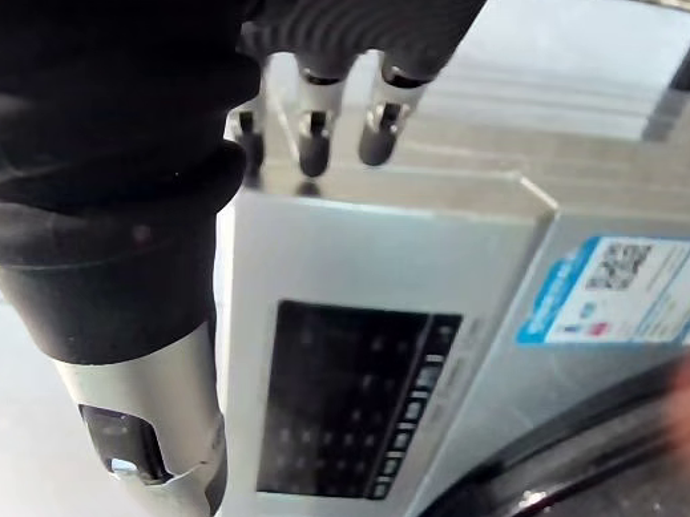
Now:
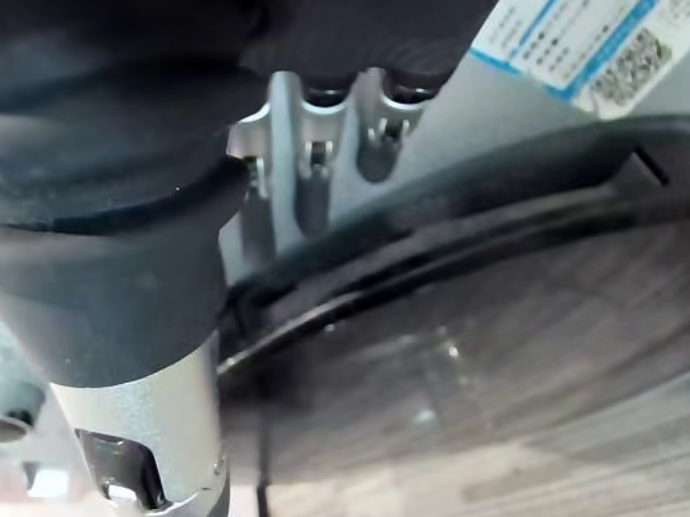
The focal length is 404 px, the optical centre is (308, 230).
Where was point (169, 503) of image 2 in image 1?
on the gripper
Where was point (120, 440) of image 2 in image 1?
on the gripper
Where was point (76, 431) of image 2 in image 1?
on the gripper
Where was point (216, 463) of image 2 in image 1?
on the gripper
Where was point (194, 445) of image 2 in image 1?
on the gripper
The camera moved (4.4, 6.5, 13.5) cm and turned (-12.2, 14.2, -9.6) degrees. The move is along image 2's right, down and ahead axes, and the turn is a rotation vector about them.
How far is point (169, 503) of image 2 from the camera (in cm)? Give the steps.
In image 1: it moves with the camera, so can't triangulate
Depth by eye ≈ 10.8 cm
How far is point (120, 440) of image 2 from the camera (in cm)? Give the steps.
In image 1: it moves with the camera, so can't triangulate
Depth by eye ≈ 8.8 cm
